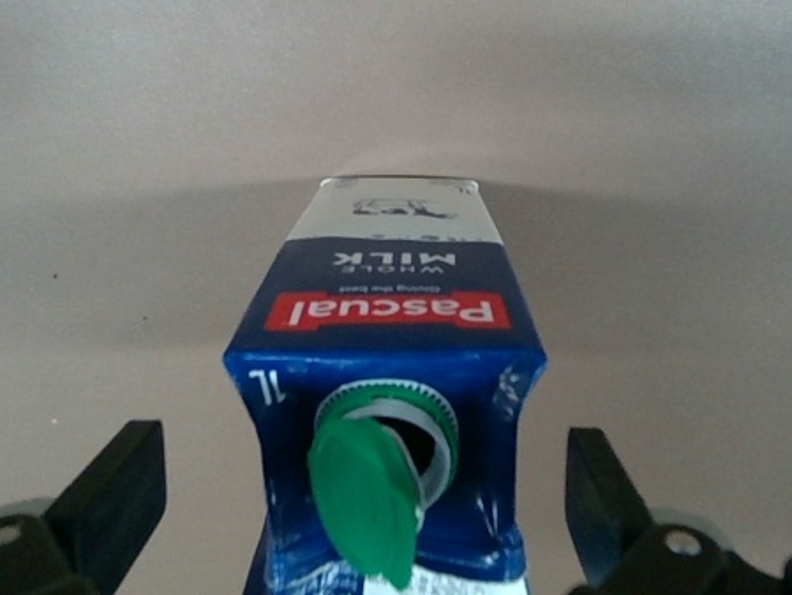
Determine how far the end effector tips are from the green cap at pixel (362, 475).

3.4 cm.

